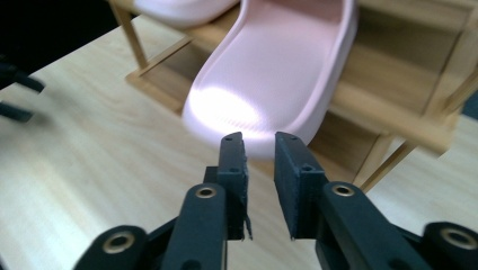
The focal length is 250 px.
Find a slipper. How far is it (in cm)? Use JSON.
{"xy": [263, 88], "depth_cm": 19.4}
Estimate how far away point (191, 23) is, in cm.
23.8
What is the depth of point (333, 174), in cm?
35.4
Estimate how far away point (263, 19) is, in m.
0.232
